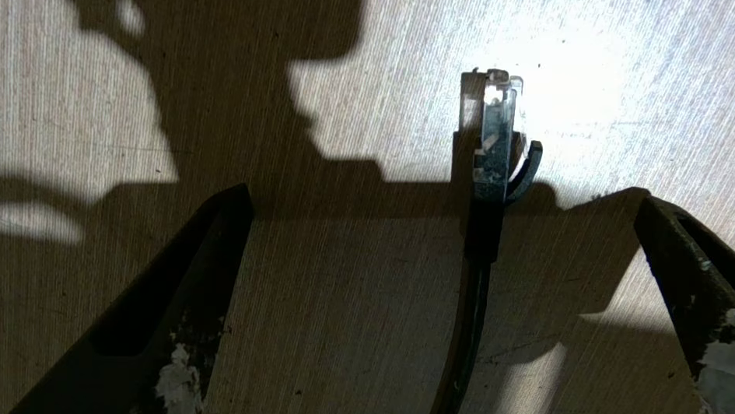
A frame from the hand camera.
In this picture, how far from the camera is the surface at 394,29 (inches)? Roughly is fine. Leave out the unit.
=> 5
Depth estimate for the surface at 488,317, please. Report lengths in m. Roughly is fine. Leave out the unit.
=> 0.15
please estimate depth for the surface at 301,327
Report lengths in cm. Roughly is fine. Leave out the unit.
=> 16
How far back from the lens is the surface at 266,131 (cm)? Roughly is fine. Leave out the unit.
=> 14
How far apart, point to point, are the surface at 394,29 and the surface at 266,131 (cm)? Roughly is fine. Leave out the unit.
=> 4
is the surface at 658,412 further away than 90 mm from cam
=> yes
